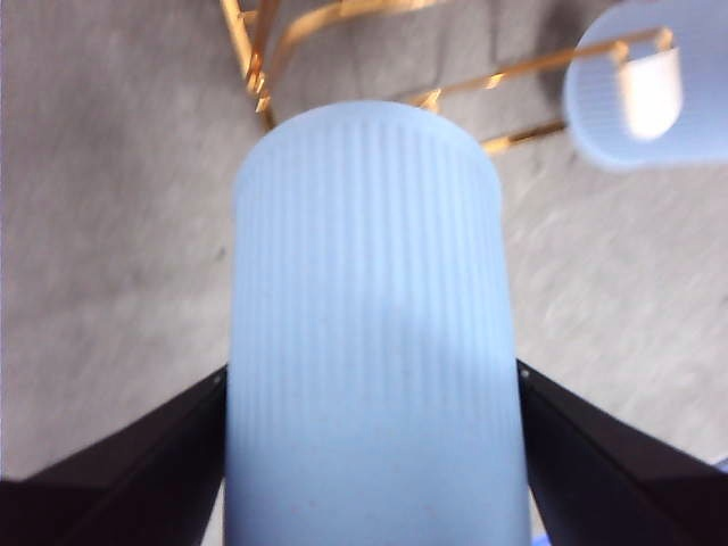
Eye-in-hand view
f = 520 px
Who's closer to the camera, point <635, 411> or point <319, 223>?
Point <319, 223> is closer.
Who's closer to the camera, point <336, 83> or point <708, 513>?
It looks like point <708, 513> is nearer.
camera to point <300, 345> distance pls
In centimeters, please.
Point <300, 345> sits about 9.1 cm away.
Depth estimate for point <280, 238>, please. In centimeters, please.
10.0 cm, roughly.
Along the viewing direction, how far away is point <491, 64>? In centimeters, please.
Roughly 30.0 cm from the viewpoint.
